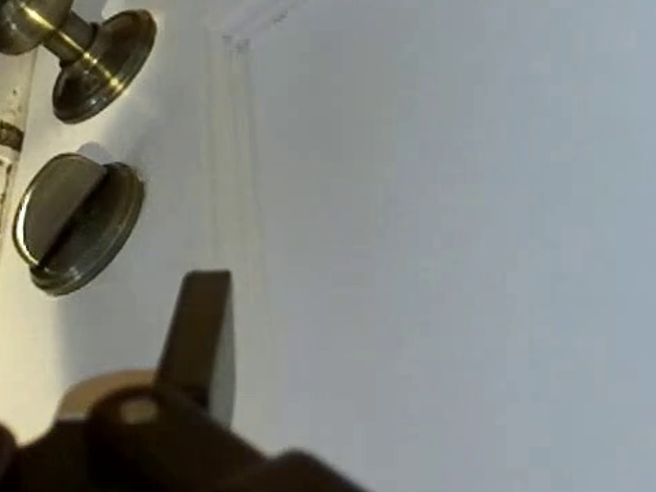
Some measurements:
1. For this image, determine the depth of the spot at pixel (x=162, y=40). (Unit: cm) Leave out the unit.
48.1
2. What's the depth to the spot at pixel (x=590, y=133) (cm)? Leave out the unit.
30.2
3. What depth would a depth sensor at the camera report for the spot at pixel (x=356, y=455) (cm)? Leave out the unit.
29.1
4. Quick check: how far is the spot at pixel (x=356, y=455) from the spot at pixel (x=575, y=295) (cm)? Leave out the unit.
7.7
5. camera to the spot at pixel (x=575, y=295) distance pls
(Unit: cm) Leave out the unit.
27.5
